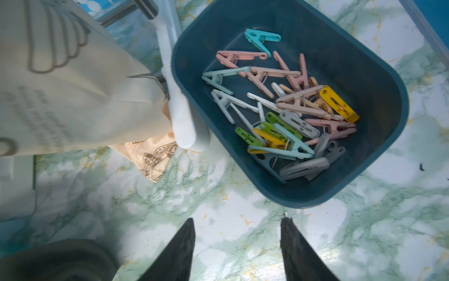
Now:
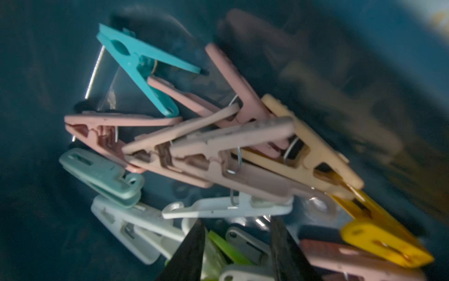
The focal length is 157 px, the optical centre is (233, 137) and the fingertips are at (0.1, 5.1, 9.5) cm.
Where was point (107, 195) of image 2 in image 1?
[220, 89]
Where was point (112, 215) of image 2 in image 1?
[221, 95]
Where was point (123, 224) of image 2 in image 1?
[227, 100]
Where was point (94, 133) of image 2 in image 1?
[230, 56]
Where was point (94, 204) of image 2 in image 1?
[214, 89]
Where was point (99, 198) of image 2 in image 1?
[216, 89]
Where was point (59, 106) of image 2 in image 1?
[216, 48]
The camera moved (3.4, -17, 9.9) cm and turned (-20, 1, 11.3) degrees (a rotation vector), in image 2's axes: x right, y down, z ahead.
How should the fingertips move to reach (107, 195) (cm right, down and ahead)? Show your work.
In image 1: (220, 89)
Lens distortion: small
With the camera's turn undone = (220, 89) rotated by (20, -1, -11.3) degrees = (197, 24)
Disparity in y = 24 - 195 = -171 px
Pixels from centre = 24 - 137 = -113 px
Depth = (focal length · move down - pixels from centre · move ahead) / disparity = (157 · (-17) - (-113) · 9.9) / (-171) = (-2669 - (-1118.7)) / (-171) = -1550.3 / (-171) = 9.1 cm
Right of the camera ≈ -7.3 cm
Down from the camera ≈ 3.1 cm
Offset = (right, down, depth) - fingertips = (-7.3, 3.1, 9.1) - (0.1, 5.1, 9.5) = (-7.4, -2.0, -0.4) cm
Would closing now pinch that exact spot? no
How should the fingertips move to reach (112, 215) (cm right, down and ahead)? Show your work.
In image 1: (221, 95)
Lens distortion: small
With the camera's turn undone = (221, 95) rotated by (20, -1, -11.3) degrees = (200, 32)
Disparity in y = 32 - 215 = -183 px
Pixels from centre = 32 - 137 = -105 px
Depth = (focal length · move down - pixels from centre · move ahead) / disparity = (157 · (-17) - (-105) · 9.9) / (-183) = (-2669 - (-1039.5)) / (-183) = -1629.5 / (-183) = 8.9 cm
Right of the camera ≈ -6.9 cm
Down from the camera ≈ 4.1 cm
Offset = (right, down, depth) - fingertips = (-6.9, 4.1, 8.9) - (0.1, 5.1, 9.5) = (-7.0, -1.0, -0.6) cm
Would closing now pinch that exact spot? no
